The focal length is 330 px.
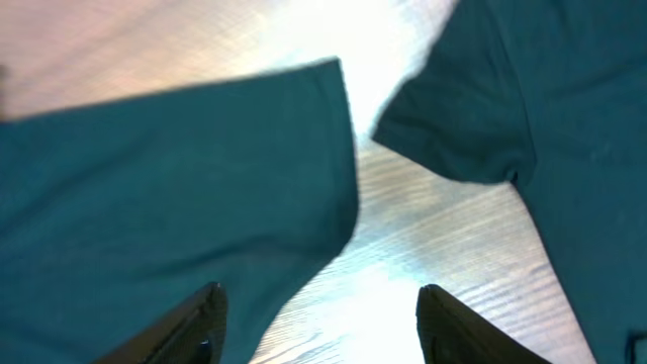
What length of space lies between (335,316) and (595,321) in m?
0.251

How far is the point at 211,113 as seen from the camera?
332 millimetres

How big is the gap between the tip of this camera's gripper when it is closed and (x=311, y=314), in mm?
277

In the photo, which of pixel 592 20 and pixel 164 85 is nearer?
pixel 592 20

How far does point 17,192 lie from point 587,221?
60.0cm

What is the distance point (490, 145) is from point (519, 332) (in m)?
0.190

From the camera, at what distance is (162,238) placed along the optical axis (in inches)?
14.08

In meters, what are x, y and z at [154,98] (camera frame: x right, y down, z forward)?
(-0.172, -0.085, 0.338)

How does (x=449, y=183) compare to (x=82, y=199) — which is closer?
(x=449, y=183)

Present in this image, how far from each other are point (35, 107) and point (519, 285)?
54.0cm

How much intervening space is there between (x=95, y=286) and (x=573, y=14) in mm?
553

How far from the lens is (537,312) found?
31.8 cm

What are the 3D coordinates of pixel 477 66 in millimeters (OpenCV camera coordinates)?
(140, -102, 290)

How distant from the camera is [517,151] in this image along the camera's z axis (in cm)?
29.7

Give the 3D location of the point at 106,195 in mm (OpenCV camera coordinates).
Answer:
(-236, 16, 359)

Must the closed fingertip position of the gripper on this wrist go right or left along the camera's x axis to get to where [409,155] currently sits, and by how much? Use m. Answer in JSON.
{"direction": "right", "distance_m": 0.085}

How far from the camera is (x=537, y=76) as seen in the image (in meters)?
0.286

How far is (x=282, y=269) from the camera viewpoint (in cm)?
34.4

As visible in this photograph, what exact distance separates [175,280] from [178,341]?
0.334 meters

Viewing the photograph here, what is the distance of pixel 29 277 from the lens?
388mm

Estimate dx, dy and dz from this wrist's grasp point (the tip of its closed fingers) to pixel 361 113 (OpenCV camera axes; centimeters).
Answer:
(3.9, -9.9, 21.9)

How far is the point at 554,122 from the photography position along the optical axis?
29.0cm

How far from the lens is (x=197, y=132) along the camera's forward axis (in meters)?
0.337

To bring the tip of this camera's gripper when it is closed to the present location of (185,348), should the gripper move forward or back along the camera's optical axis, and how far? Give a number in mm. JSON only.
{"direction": "back", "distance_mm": 25}
